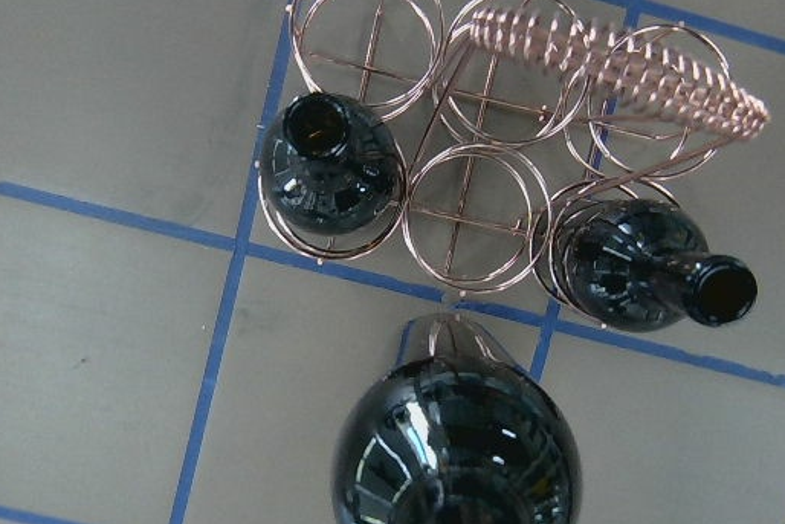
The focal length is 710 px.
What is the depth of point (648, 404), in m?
0.550
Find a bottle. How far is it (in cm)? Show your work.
Pixel: (639, 271)
Edge pixels: (650, 200), (658, 327)
Apparent size = sqrt((658 - 650)^2 + (327 - 200)^2) = 127 px
True size: about 6.7 cm
Depth = focal length * true size / apparent size = 710 * 6.7 / 127 = 37.5 cm
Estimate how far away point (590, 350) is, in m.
0.542
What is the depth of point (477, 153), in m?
0.508
